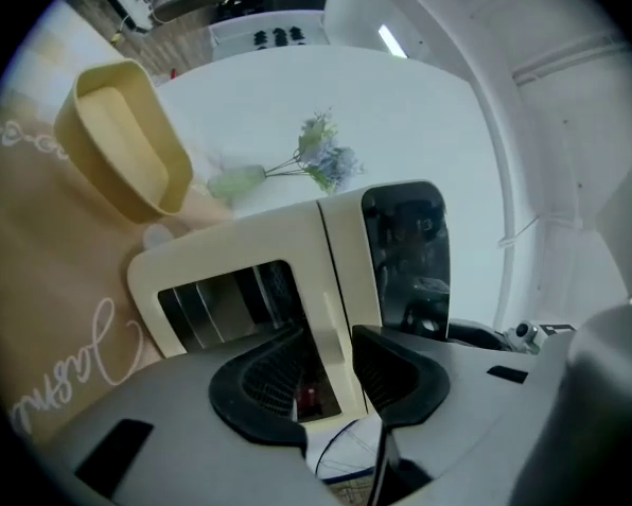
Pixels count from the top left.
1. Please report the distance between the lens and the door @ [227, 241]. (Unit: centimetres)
9.6 centimetres
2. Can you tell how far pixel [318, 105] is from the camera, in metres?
0.360 metres
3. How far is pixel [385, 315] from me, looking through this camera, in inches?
4.3 inches
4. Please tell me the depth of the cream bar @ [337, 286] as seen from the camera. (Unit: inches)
3.9 inches
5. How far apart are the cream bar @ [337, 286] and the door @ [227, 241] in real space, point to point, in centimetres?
7.6 centimetres
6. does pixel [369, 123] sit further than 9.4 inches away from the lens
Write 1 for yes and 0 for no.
1
